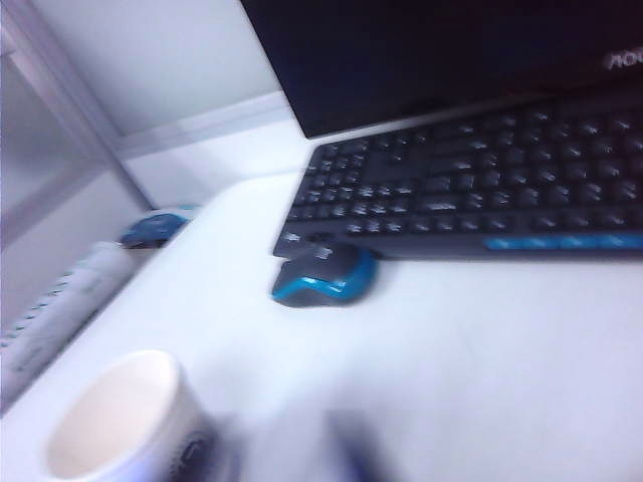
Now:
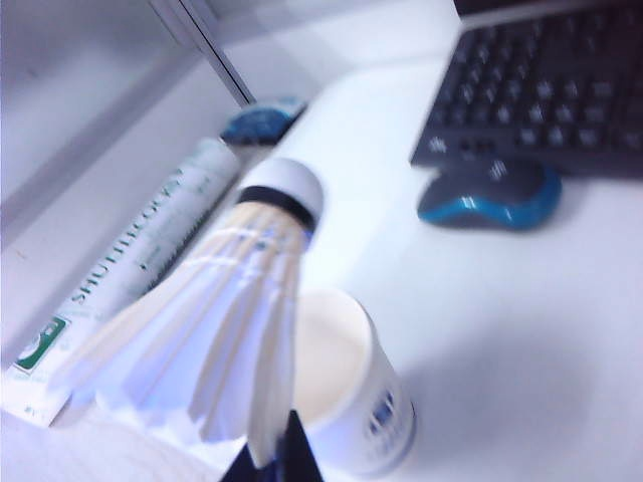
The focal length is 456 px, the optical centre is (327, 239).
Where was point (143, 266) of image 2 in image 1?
[20, 368]
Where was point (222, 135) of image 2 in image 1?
[120, 239]
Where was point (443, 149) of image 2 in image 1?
[296, 241]
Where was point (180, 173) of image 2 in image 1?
[70, 274]
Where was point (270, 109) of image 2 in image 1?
[169, 215]
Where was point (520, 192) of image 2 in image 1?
[341, 270]
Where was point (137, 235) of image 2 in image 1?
[17, 336]
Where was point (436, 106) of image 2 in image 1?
[293, 207]
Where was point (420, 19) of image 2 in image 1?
[289, 139]
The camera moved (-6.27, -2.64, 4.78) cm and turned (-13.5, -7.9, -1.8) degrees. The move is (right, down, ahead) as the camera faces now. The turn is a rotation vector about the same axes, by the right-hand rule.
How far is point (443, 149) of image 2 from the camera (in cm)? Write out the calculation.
Match in image 1: (296, 241)
Lens distortion: small
Corrected for the turn = (296, 241) rotated by (13.5, 7.9, 1.8) degrees = (361, 131)
Parallax in x = 361 - 443 = -82 px
Pixels from centre = 361 - 327 = 34 px
Depth = (focal length * move right - pixels from centre * move ahead) / parallax = (456 * (-6.27) - 34 * 4.78) / (-82) = (-2859.12 - 162.52) / (-82) = -3021.64 / (-82) = 36.8 cm
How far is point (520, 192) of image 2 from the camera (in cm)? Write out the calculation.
Match in image 1: (341, 270)
Lens distortion: small
Corrected for the turn = (341, 270) rotated by (13.5, 7.9, 1.8) degrees = (406, 163)
Parallax in x = 406 - 520 = -114 px
Pixels from centre = 406 - 327 = 79 px
Depth = (focal length * move right - pixels from centre * move ahead) / parallax = (456 * (-6.27) - 79 * 4.78) / (-114) = (-2859.12 - 377.62) / (-114) = -3236.74 / (-114) = 28.4 cm
